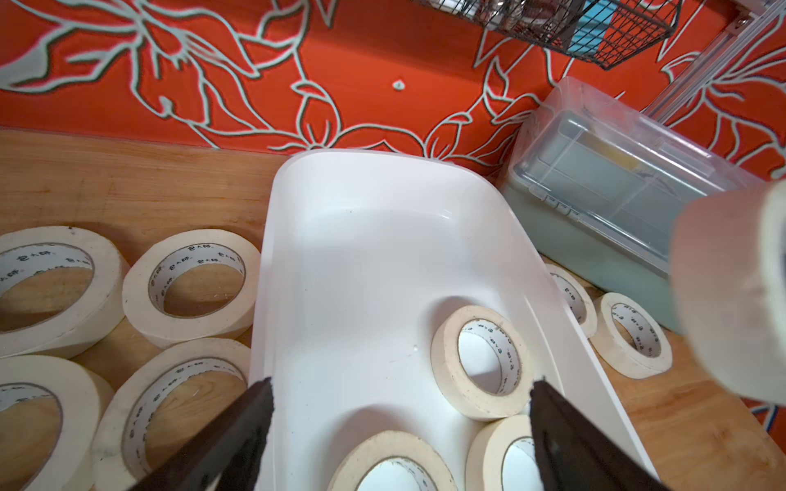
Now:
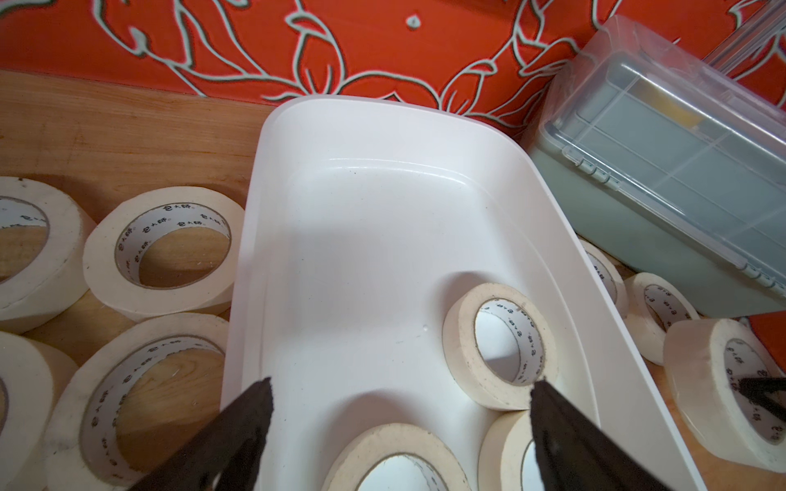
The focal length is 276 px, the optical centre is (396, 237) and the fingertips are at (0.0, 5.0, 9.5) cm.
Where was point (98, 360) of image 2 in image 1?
[136, 380]
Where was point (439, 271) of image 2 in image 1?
[427, 296]
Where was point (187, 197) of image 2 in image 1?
[208, 238]
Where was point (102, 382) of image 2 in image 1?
[139, 398]
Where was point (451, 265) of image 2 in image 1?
[438, 290]
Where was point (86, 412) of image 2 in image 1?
[127, 424]
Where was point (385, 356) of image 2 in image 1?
[379, 374]
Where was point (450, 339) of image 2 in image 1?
[437, 357]
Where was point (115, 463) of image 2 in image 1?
[146, 471]
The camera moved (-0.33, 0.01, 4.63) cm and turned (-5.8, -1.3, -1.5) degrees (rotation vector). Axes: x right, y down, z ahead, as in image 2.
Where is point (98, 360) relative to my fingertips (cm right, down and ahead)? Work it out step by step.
Match in image 1: (136, 380)
Lens distortion: small
Without the rotation = (136, 380) rotated by (5.8, 1.3, 1.5) degrees = (155, 338)
Shift in x = 155 - 98 = 57 px
Pixels from centre = 155 - 396 = -241 px
Depth = (focal length * move right - pixels from centre * move ahead) / shift = (276 * (-0.33) - (-241) * 4.63) / 57 = (-91.08 - (-1115.83)) / 57 = 1024.75 / 57 = 18.0 cm
Right of the camera ≈ -19.6 cm
Down from the camera ≈ 7.6 cm
From the fingertips = (right, down, depth) - fingertips = (-19.6, 7.6, 18.0) - (0.0, 5.0, 9.5) = (-19.6, 2.6, 8.5) cm
Would the fingertips close on that exact spot? no
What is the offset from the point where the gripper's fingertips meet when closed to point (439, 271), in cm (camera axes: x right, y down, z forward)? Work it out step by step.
Match in image 1: (427, 296)
Lens distortion: small
Without the rotation = (427, 296) rotated by (5.8, 1.3, 1.5) degrees = (432, 268)
Shift in x = 432 - 439 = -7 px, too small to triangulate
Depth by eye ≈ 33.6 cm
Right of the camera ≈ 5.1 cm
Down from the camera ≈ 3.8 cm
From the fingertips = (right, down, depth) - fingertips = (5.1, 3.8, 33.6) - (0.0, 5.0, 9.5) = (5.1, -1.2, 24.1) cm
Would the fingertips close on that exact spot? no
